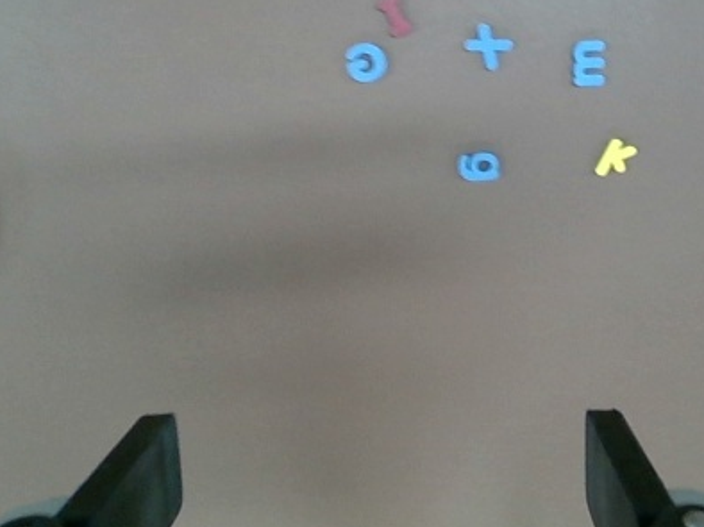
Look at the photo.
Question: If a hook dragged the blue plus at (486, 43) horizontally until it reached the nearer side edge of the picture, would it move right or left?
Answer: right

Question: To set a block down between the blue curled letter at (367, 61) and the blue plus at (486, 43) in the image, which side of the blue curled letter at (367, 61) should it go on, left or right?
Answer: right

